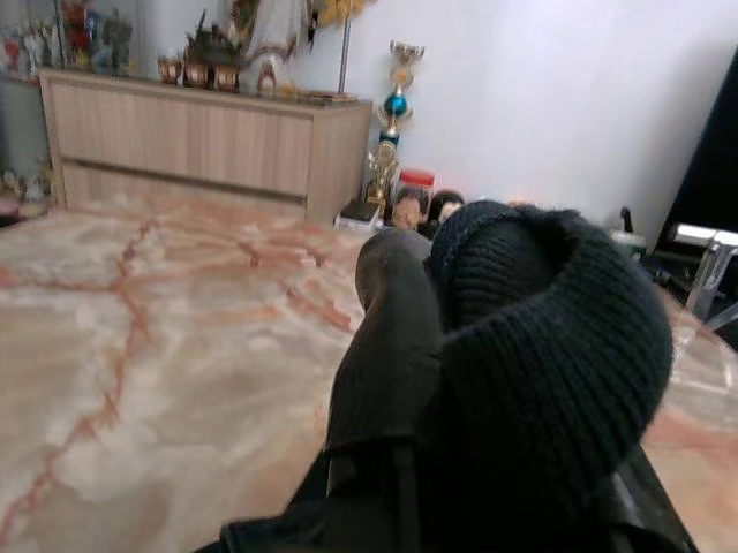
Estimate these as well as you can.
depth to the surface at (106, 90)	895 millimeters
Distance (the surface at (106, 90), the surface at (580, 480))	1062 millimeters
real distance the surface at (708, 363) to the surface at (230, 363)	499 millimeters
sensor-to-surface at (30, 361) distance	329 millimeters
depth order the surface at (630, 295) vs the surface at (230, 363) - farther	the surface at (230, 363)
the surface at (273, 166) depth from viewpoint	894 millimeters
the surface at (630, 295) to the surface at (273, 166) dist	879 millimeters
the surface at (580, 480) depth value	65 millimeters
